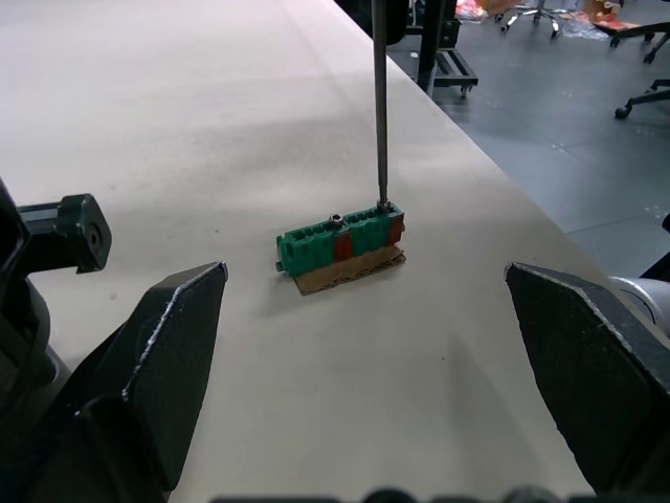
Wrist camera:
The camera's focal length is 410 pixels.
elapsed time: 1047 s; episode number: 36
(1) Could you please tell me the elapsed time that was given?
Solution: It is 1047 s.
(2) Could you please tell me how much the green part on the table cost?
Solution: I'm sorry, but I can't tell its price from the photo.
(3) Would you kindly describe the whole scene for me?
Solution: A pale tabletop fills most of the view, with a green part with reddish sections resting on brown cardboard near the middle and a thin metal rod reaching down to it. Dark gripper fingers come in from the left and right sides. Beyond the table edge there is a grey floor with wheeled chair bases and some clutter.
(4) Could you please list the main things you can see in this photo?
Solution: I can see a green block-like part on a piece of cardboard, a thin metal rod, a pale tabletop, dark gripper fingers, and chair bases on the floor.
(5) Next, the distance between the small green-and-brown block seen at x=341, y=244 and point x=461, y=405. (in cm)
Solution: approx. 6.6 cm
